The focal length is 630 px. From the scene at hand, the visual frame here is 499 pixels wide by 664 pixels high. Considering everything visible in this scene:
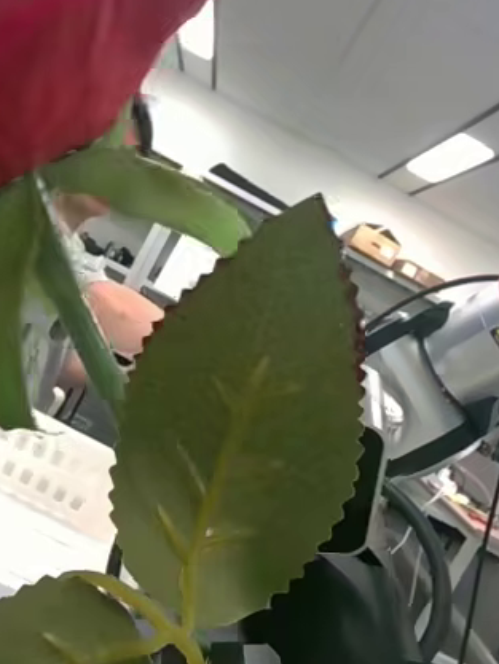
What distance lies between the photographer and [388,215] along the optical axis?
540.6cm

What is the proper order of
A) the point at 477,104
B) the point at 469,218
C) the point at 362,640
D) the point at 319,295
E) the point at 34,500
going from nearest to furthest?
the point at 319,295 < the point at 362,640 < the point at 34,500 < the point at 477,104 < the point at 469,218

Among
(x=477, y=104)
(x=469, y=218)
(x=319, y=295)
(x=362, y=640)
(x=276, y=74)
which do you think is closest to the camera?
(x=319, y=295)

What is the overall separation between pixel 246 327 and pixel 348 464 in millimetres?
24

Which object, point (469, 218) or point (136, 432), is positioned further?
point (469, 218)

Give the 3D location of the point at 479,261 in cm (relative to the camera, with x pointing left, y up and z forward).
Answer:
(-192.1, 58.7, 539.2)

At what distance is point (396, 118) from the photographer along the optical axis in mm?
4324

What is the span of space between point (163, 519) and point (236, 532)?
1.1 centimetres

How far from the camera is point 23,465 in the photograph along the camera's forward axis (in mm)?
777

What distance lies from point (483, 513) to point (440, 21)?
2397 millimetres

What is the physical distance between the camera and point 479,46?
321.5cm

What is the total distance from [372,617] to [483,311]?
1.336 feet

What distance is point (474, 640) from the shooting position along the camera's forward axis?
9.963ft

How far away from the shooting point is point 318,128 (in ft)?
16.628

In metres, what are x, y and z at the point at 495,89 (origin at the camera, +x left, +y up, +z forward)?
(-1.326, 1.314, 3.495)

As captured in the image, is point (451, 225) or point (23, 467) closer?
point (23, 467)

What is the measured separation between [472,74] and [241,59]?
1.735 metres

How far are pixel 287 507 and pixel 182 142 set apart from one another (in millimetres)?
5551

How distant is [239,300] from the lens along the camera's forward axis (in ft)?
0.282

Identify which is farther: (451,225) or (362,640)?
(451,225)

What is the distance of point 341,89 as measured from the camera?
4283 mm

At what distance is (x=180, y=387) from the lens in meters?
0.088

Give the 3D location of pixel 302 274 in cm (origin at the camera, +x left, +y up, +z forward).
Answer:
(-0.7, 0.8, 8.5)
